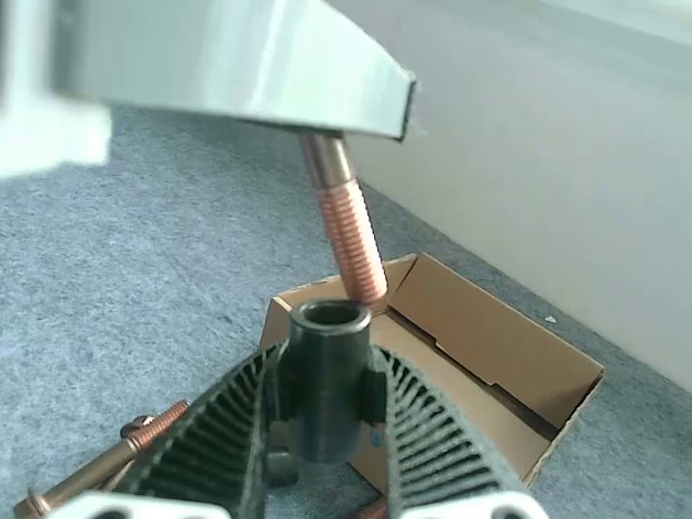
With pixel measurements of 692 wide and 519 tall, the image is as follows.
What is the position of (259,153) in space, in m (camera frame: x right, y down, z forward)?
(-0.108, -0.132, 0.621)

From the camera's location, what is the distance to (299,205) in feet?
1.721

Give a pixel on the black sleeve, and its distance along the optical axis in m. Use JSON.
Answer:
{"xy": [325, 409], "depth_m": 0.112}

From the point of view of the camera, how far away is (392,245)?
0.498 metres

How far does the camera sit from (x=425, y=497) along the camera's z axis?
0.078 meters

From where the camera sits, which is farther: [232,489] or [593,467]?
[593,467]

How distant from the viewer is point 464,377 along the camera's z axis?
0.347m

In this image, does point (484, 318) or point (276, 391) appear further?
point (484, 318)

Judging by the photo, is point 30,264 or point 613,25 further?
point 613,25

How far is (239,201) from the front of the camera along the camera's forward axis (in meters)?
0.492

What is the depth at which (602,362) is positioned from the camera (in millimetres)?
416

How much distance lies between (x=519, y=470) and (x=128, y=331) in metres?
0.247

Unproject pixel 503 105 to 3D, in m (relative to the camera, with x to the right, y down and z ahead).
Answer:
(0.153, -0.150, 0.481)

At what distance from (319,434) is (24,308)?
0.856 feet

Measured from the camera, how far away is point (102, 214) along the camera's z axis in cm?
40.8

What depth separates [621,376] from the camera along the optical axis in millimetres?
405

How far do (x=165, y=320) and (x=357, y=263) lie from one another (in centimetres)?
24.5

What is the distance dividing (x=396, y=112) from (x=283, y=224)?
0.385 meters
